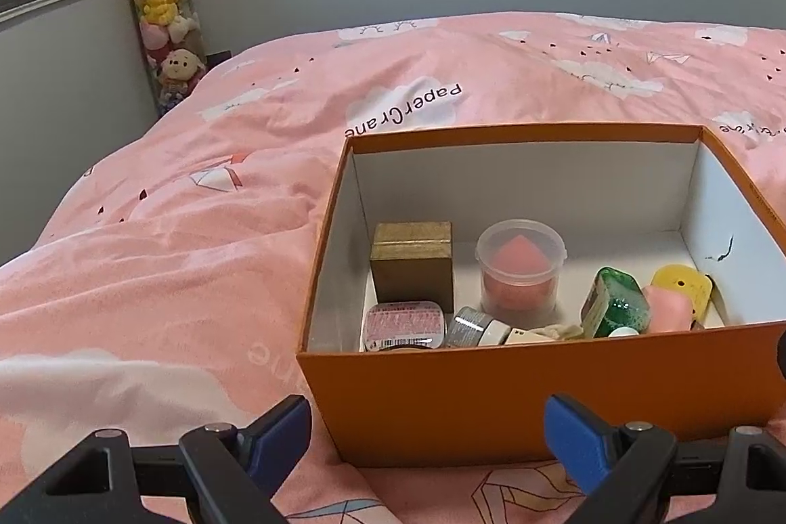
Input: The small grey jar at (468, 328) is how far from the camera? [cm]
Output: 33.1 cm
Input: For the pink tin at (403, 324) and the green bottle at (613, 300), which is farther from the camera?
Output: The pink tin
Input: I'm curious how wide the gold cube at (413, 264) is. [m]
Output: 0.059 m
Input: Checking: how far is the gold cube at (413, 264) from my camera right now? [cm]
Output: 36.3 cm
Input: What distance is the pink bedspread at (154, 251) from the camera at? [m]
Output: 0.368 m
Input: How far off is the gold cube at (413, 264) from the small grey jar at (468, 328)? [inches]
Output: 2.6 in
